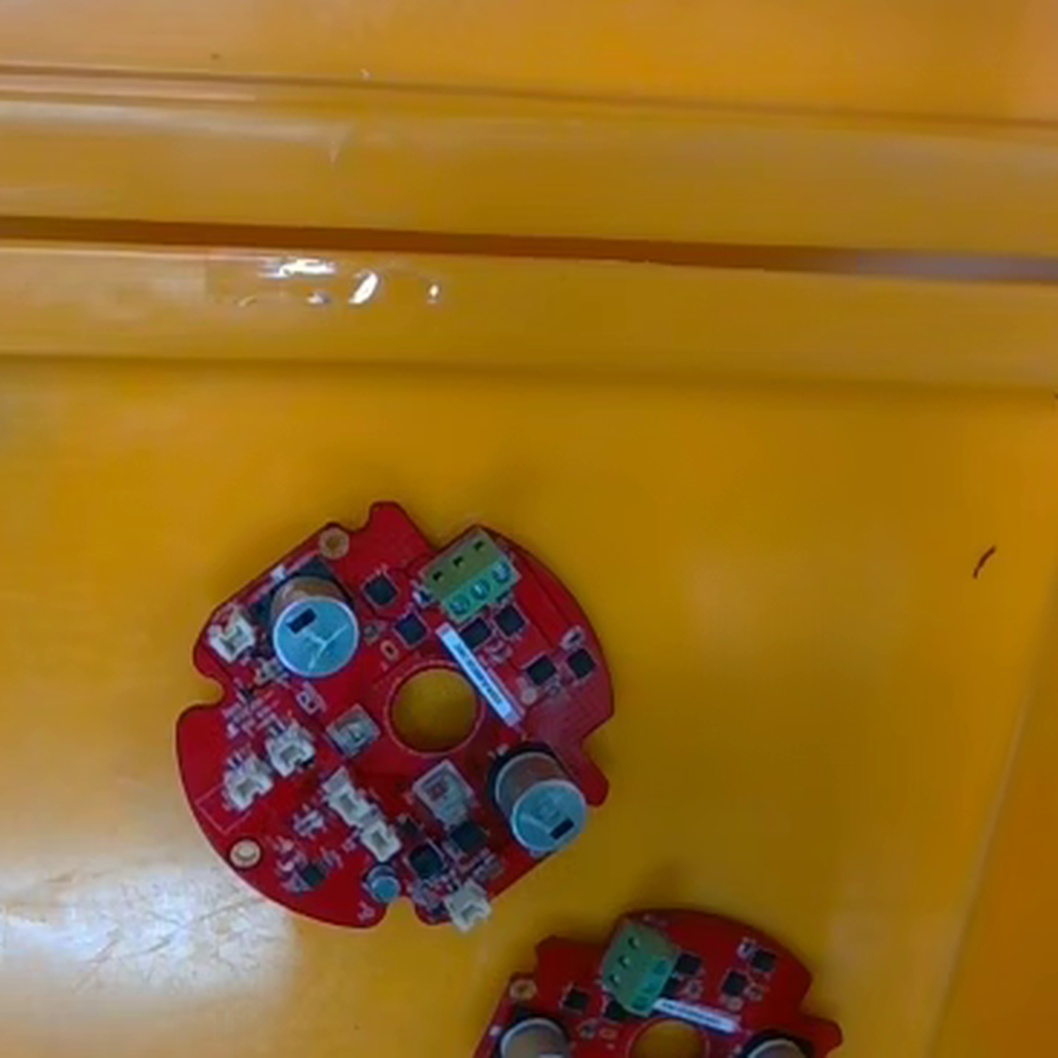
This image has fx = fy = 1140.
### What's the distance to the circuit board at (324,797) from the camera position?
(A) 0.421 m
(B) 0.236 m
(B)

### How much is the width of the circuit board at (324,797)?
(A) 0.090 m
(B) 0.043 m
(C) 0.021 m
(A)

